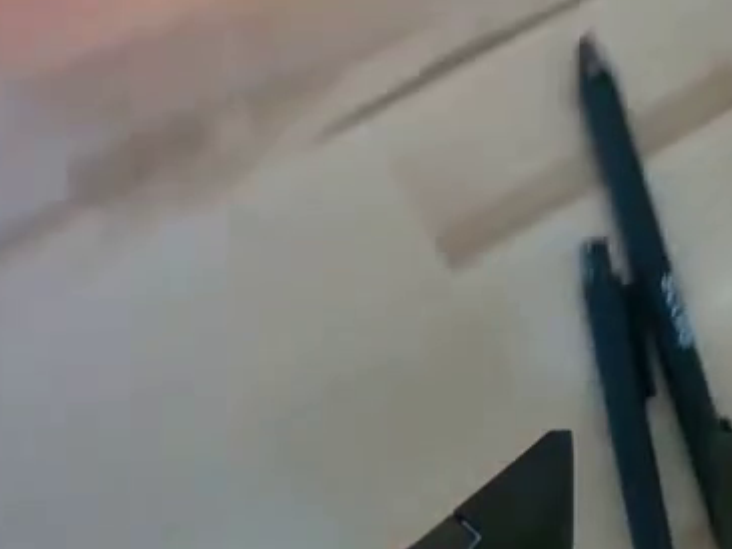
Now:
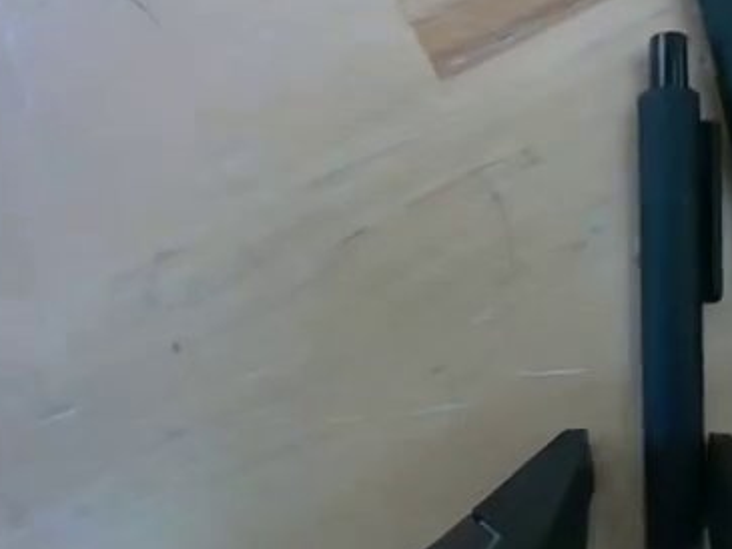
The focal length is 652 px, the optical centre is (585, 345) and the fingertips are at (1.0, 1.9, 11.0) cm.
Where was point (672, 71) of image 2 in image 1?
[599, 263]
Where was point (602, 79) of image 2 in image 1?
[556, 265]
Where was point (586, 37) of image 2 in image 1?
[543, 240]
